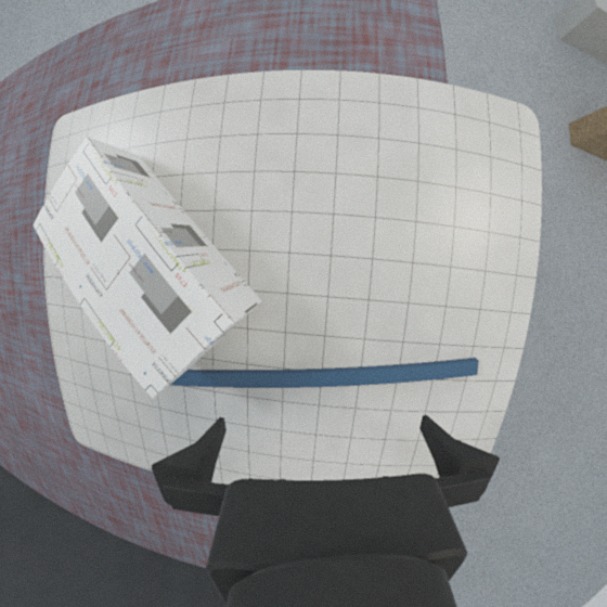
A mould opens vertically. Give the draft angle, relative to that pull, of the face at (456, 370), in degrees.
90°
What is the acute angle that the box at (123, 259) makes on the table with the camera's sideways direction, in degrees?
48°
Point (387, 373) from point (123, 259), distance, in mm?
184 mm
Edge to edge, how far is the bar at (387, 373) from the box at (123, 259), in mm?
5 mm
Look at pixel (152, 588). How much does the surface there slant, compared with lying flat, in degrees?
90°
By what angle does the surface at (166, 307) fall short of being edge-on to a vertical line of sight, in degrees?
90°
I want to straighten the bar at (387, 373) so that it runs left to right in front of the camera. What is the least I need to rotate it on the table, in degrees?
5°
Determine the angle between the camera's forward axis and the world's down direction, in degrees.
13°
